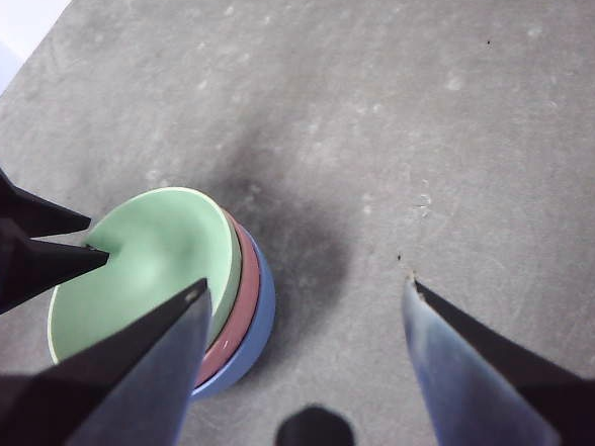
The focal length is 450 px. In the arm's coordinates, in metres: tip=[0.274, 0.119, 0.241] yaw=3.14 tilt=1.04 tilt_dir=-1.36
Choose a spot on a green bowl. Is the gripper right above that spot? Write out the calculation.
Green bowl: at (170, 238)
Going straight down, the gripper lands at: (419, 431)
Offset right in the image ≈ -0.171 m
Offset up in the image ≈ 0.137 m
Image right, in the arm's axes = (cos(yaw), sin(yaw)) = (cos(3.14), sin(3.14)) = (-1.000, 0.002)
Image up, in the arm's axes = (-sin(yaw), cos(yaw)) = (-0.002, -1.000)
Move = offset right × image right + offset up × image up = -0.171 × (-1.000, 0.002) + 0.137 × (-0.002, -1.000) = (0.171, -0.137) m
New position = tip + move = (0.274, 0.119) + (0.171, -0.137) = (0.445, -0.018) m
Distance to move = √(0.171² + (-0.137)²) = 0.219 m
Lined up (within 0.02 m)? 0.219 ≥ 0.02, so no
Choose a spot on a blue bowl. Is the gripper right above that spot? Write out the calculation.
Blue bowl: at (253, 344)
Going straight down, the gripper lands at: (419, 431)
Offset right in the image ≈ -0.102 m
Offset up in the image ≈ 0.051 m
Image right, in the arm's axes = (cos(yaw), sin(yaw)) = (cos(3.14), sin(3.14)) = (-1.000, 0.002)
Image up, in the arm's axes = (-sin(yaw), cos(yaw)) = (-0.002, -1.000)
Move = offset right × image right + offset up × image up = -0.102 × (-1.000, 0.002) + 0.051 × (-0.002, -1.000) = (0.102, -0.051) m
New position = tip + move = (0.274, 0.119) + (0.102, -0.051) = (0.376, 0.068) m
Distance to move = √(0.102² + (-0.051)²) = 0.114 m
Lined up (within 0.02 m)? 0.114 ≥ 0.02, so no
